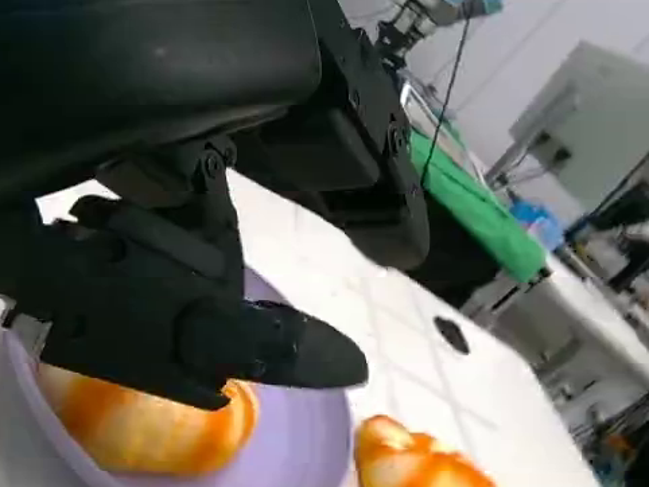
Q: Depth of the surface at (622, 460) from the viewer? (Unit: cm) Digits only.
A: 223.5
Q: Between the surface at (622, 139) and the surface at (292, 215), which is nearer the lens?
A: surface at (292, 215)
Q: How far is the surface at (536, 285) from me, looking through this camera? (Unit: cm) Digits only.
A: 99.6
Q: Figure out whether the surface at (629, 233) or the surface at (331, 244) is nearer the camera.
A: surface at (331, 244)
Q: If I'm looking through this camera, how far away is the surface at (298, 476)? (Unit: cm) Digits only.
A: 28.1
